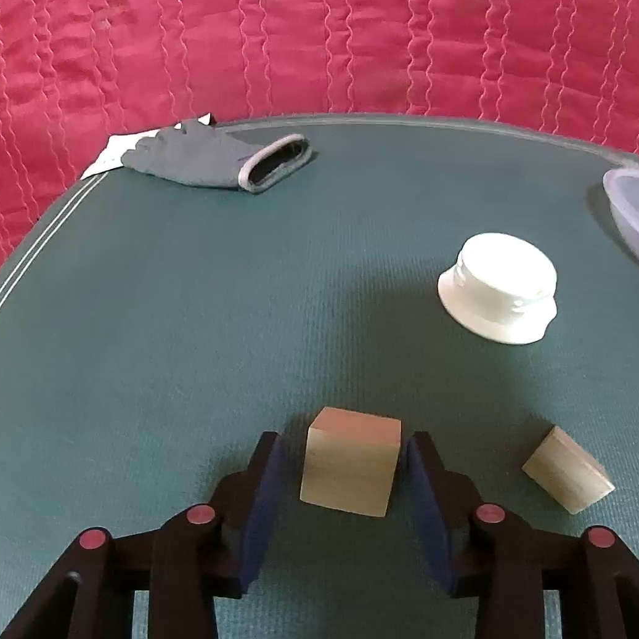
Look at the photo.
If the robot picked up the grey glove, which horizontal direction would it need to carry it to reach the pale wooden cube at (351, 450)? Answer: right
To get to the red quilted cloth at (146, 55) in this view, which way must the pale wooden cube at (351, 450) slide, left or right? Answer: left
I need to know whether the pale wooden cube at (351, 450) is narrow enough for fingers that open to 10 mm. Is it? Answer: no
With respect to the camera, is the red quilted cloth at (146, 55) moved farther or closer when it's brought to the pale wooden cube at (351, 450)? Answer: closer
The pale wooden cube at (351, 450) is the target. Does the grey glove need to go farther from the camera or closer to it to reach it? Answer with one word. Answer: closer
in the photo, does the grey glove have to go down or up to get to the red quilted cloth at (146, 55)? Answer: up
For reaching the red quilted cloth at (146, 55), does the pale wooden cube at (351, 450) go up or down in the picture? Answer: up
